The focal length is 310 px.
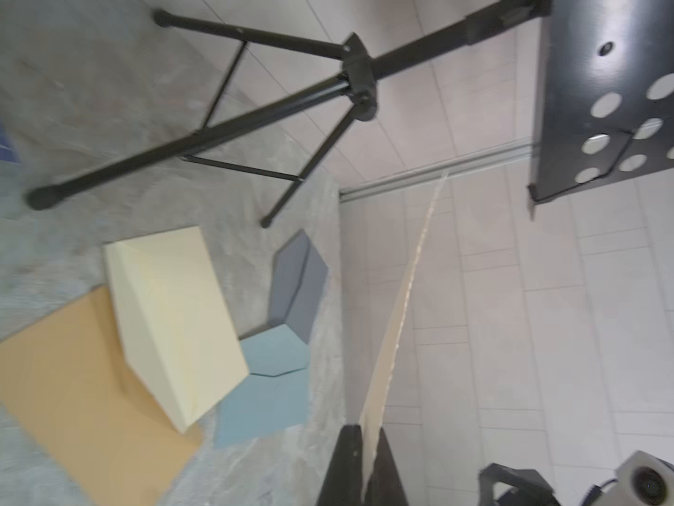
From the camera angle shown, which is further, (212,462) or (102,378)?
(212,462)

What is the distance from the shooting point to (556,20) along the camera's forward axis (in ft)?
0.651

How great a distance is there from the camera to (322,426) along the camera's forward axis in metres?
0.658

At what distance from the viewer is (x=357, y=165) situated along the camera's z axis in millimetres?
810

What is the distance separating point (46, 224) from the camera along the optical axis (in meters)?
0.318

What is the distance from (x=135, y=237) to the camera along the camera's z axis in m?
0.387

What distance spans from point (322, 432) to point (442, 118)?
2.167 ft

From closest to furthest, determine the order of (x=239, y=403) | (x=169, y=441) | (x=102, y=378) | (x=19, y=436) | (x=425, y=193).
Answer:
1. (x=19, y=436)
2. (x=102, y=378)
3. (x=169, y=441)
4. (x=239, y=403)
5. (x=425, y=193)

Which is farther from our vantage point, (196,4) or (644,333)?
(644,333)

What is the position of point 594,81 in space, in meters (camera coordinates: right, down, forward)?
(0.207, -0.128, 0.236)

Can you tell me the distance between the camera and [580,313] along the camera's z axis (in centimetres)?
61.4

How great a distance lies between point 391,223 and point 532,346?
43.7cm

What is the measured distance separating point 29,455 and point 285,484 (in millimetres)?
371

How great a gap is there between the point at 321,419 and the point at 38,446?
1.509ft

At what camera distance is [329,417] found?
685 mm

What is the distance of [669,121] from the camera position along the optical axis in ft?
0.880

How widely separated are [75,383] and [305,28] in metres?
0.496

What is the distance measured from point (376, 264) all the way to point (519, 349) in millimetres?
394

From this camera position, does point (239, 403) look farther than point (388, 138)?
No

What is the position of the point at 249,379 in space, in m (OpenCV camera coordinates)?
(-0.134, 0.185, 0.502)

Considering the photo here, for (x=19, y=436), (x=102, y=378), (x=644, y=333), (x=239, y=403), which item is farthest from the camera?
(x=644, y=333)

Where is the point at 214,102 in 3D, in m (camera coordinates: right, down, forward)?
(-0.152, -0.177, 0.417)

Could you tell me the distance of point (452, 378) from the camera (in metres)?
0.712
